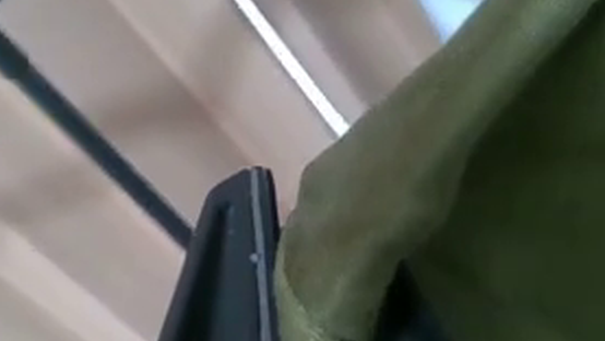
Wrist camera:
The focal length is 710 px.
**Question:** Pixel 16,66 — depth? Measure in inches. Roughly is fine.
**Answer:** 19 inches

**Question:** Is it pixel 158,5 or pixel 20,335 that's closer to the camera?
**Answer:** pixel 158,5

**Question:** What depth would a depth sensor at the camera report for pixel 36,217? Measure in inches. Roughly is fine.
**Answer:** 34 inches

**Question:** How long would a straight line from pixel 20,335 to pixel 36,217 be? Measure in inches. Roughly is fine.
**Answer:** 8 inches

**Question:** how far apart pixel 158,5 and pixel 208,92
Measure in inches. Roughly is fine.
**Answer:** 5 inches

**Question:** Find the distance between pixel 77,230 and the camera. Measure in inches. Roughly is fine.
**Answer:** 35 inches

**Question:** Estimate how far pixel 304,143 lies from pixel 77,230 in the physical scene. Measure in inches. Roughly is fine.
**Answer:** 12 inches

